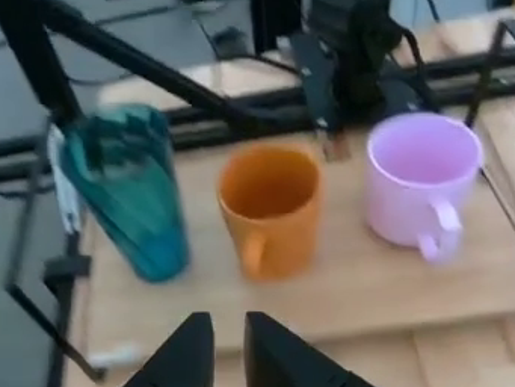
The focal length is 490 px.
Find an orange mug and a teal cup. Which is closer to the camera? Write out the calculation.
Orange mug: pixel (271, 206), depth ≈ 44.8 cm
Teal cup: pixel (132, 191), depth ≈ 38.6 cm
Depths: 38.6 < 44.8
Closer: teal cup
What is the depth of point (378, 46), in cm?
53.4
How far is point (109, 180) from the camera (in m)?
0.378
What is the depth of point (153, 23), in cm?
232.8
